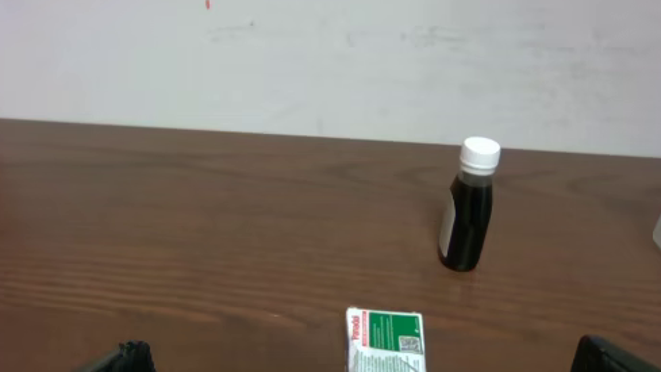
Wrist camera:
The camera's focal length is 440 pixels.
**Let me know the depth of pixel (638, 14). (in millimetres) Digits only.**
513

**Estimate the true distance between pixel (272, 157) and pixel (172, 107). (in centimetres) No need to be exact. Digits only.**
18

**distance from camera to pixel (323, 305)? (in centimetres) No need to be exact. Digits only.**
34

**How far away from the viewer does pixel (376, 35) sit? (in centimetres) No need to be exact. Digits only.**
56

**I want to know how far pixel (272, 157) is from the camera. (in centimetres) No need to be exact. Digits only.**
57

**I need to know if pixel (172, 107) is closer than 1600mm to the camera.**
Yes.

